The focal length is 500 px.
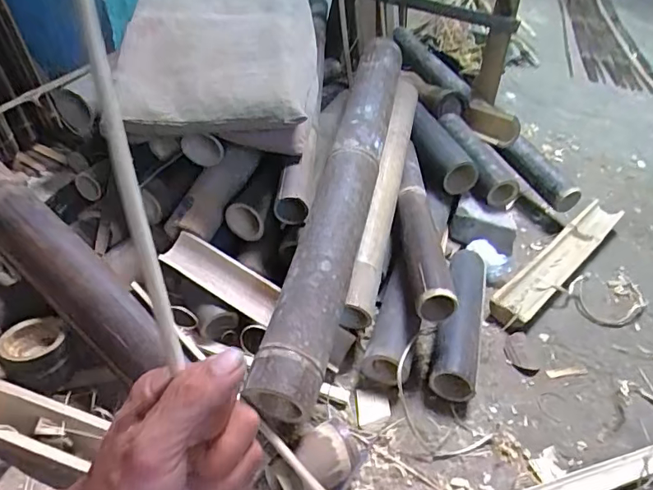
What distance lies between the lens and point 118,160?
0.23m

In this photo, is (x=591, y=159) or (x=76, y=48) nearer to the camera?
(x=76, y=48)

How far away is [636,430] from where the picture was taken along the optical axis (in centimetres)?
66.9

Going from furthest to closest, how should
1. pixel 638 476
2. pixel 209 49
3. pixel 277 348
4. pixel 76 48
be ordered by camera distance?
pixel 76 48 > pixel 209 49 > pixel 638 476 > pixel 277 348

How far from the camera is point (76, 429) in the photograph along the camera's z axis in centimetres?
55.8

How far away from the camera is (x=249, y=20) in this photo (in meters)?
0.83

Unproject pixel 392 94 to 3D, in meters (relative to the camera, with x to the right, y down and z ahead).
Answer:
(0.120, -0.274, 0.902)

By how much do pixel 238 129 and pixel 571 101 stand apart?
1.14 metres

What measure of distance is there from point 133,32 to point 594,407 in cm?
94.0

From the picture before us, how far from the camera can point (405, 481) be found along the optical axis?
0.60 metres

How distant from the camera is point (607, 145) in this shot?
1.27 metres

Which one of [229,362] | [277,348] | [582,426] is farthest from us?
[582,426]

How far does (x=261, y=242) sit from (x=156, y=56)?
13.51 inches

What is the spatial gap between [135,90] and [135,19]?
0.641ft

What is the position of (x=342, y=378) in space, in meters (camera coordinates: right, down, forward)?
(0.022, 0.186, 0.691)

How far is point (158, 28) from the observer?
2.648 feet

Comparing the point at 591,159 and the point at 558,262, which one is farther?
the point at 591,159

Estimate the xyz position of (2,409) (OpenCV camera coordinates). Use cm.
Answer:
(-37.0, 18.7, 56.7)

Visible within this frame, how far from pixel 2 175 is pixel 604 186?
3.812 feet

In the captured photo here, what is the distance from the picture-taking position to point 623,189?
1.12 meters

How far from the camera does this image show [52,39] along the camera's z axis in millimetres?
866

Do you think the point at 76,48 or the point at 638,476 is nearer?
the point at 638,476

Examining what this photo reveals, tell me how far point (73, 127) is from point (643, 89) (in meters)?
1.59
